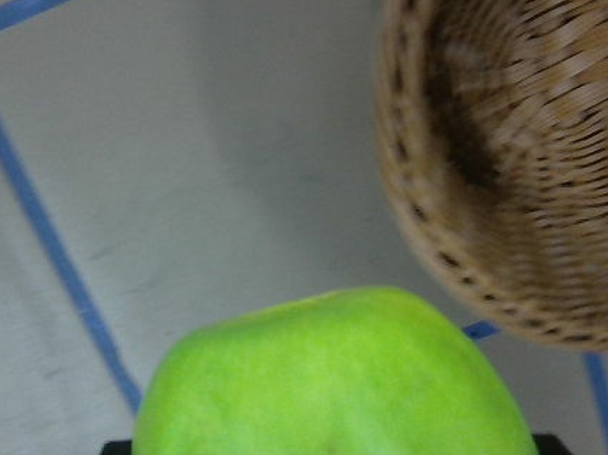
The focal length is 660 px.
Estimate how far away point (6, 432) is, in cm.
35.5
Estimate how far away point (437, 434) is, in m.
0.136
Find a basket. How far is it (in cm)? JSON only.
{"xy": [554, 40], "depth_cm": 29.5}
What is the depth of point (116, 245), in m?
0.326
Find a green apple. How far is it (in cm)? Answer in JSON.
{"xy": [336, 424], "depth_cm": 13.7}
